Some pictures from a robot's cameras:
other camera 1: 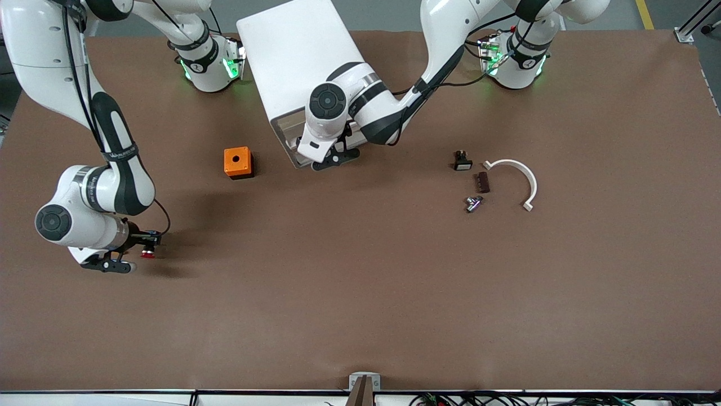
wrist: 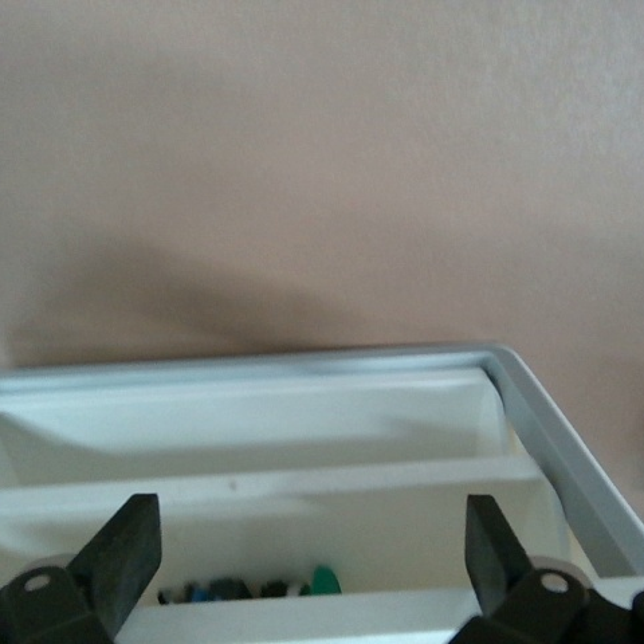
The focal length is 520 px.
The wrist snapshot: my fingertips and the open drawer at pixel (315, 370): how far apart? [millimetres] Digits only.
106

